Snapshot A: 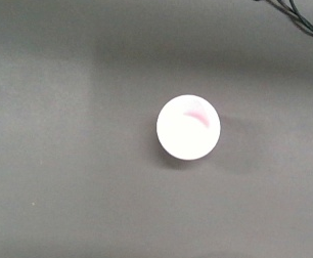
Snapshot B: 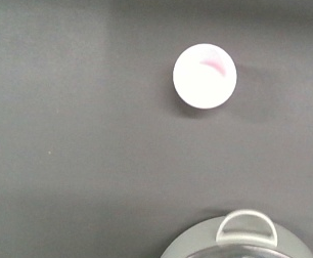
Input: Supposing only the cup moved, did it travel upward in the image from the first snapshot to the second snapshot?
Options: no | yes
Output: yes
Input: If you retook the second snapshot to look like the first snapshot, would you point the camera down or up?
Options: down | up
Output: up
